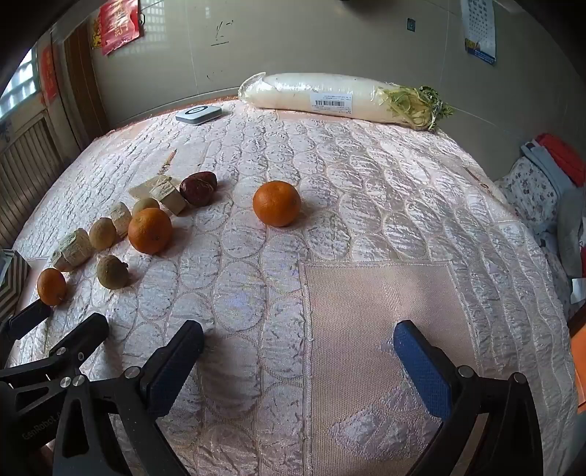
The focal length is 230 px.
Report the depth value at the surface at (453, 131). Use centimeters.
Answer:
Maybe 62cm.
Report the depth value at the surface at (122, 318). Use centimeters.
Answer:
Maybe 11cm.
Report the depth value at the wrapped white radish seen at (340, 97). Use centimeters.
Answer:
Maybe 25cm.
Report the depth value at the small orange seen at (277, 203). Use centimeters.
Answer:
Maybe 14cm.
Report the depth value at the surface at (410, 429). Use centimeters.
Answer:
Maybe 8cm.
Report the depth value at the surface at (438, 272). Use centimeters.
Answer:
Maybe 13cm.
